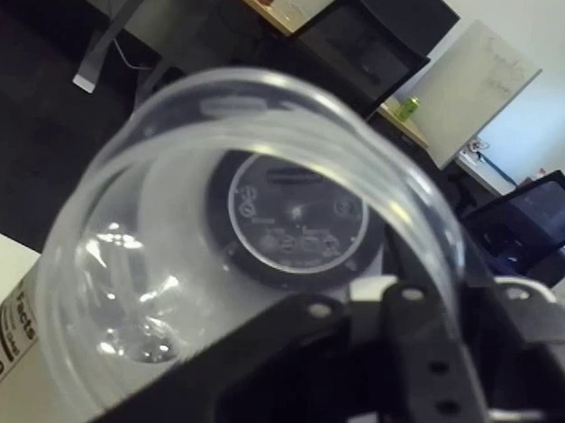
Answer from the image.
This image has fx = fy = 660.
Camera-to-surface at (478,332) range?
~5.2 inches
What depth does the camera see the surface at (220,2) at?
~143.2 inches
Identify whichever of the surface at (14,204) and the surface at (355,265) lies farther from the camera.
the surface at (14,204)
